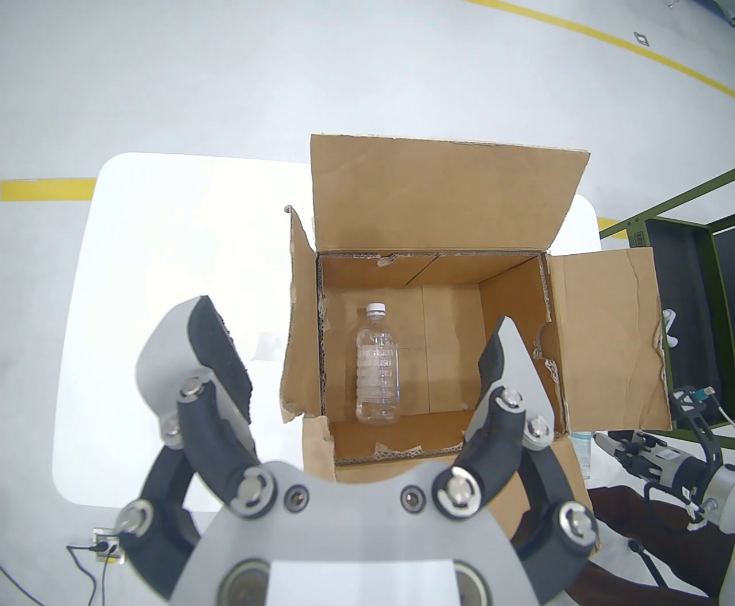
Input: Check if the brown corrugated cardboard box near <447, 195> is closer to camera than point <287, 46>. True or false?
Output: True.
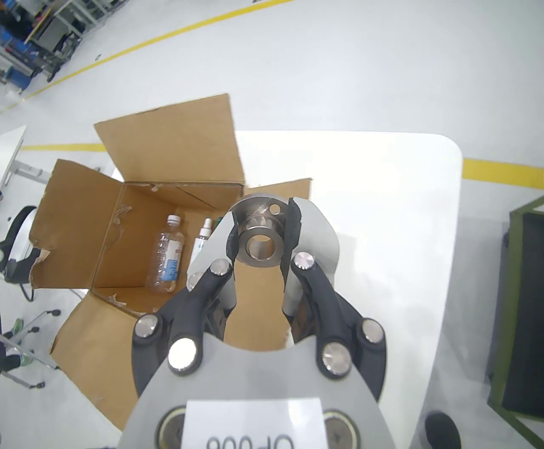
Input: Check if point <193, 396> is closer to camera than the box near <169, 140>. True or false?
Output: True.
